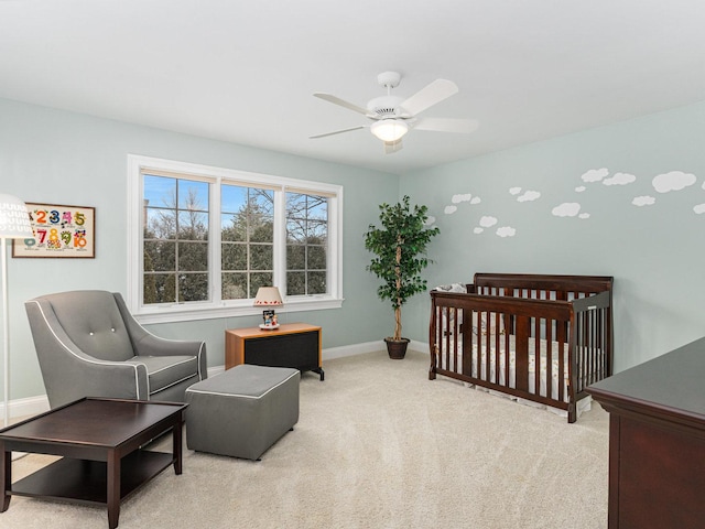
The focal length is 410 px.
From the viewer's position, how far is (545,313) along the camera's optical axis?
314 cm

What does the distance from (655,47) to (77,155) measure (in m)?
4.00

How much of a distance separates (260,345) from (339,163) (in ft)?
7.81

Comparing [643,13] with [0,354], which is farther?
[0,354]

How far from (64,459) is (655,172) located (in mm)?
4514

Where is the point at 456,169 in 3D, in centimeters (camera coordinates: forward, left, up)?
(485, -123, 112)

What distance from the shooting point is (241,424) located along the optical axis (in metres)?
2.35

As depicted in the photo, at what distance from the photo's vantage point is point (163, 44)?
2.24 m

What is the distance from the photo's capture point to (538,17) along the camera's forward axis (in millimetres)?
1972

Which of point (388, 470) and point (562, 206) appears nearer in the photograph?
point (388, 470)

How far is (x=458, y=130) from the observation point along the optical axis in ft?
8.28

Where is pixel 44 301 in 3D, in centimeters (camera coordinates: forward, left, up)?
(266, 200, -24)

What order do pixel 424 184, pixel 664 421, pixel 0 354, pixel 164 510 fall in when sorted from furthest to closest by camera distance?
1. pixel 424 184
2. pixel 0 354
3. pixel 164 510
4. pixel 664 421

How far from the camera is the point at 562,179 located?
12.8ft

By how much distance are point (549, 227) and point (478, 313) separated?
47.7 inches

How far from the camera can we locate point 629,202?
3.47 metres

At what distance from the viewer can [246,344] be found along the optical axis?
142 inches

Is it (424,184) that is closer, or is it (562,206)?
(562,206)

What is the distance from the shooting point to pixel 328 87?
9.16ft

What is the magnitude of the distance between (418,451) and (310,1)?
247cm

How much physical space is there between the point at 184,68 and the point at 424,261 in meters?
3.26

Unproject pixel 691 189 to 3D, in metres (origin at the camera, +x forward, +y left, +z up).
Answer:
(3.13, -2.58, 0.58)

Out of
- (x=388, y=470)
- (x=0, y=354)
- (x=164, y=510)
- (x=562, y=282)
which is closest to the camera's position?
(x=164, y=510)
